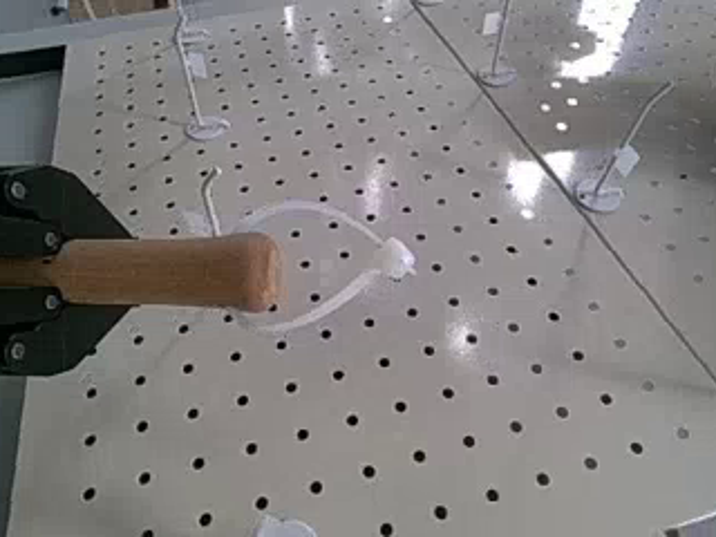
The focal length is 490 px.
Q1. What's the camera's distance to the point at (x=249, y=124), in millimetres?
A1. approximately 433 mm

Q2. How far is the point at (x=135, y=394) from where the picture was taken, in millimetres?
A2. approximately 278 mm

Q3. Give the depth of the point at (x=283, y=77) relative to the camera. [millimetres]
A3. approximately 480 mm

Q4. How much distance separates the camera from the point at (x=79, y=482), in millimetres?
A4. approximately 248 mm

